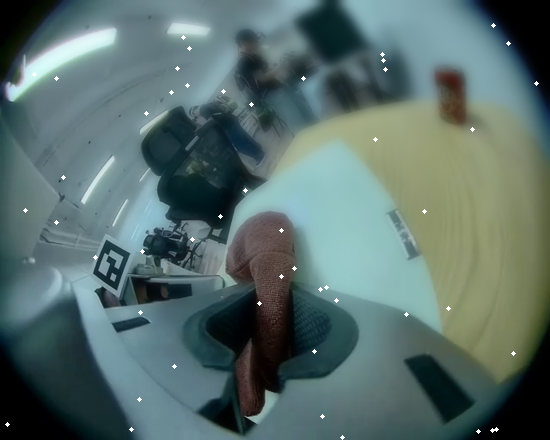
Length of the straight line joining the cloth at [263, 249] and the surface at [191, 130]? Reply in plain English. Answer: ~658 mm
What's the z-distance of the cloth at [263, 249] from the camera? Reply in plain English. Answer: 102 mm or so.
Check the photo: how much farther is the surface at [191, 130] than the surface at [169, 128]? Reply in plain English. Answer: Looks like 84 mm.
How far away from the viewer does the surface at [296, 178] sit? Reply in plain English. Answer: Roughly 179 mm.
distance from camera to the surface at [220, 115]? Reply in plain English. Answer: Its depth is about 1808 mm.
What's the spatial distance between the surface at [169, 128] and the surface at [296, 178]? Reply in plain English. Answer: Around 576 mm.
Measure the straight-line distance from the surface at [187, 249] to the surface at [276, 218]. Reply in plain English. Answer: roughly 2977 mm
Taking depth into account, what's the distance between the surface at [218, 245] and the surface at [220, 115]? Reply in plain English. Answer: 2269 mm or so.
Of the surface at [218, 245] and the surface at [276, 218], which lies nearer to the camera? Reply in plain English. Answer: I'd say the surface at [276, 218].
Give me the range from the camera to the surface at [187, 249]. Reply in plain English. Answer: I'd estimate 2379 mm.
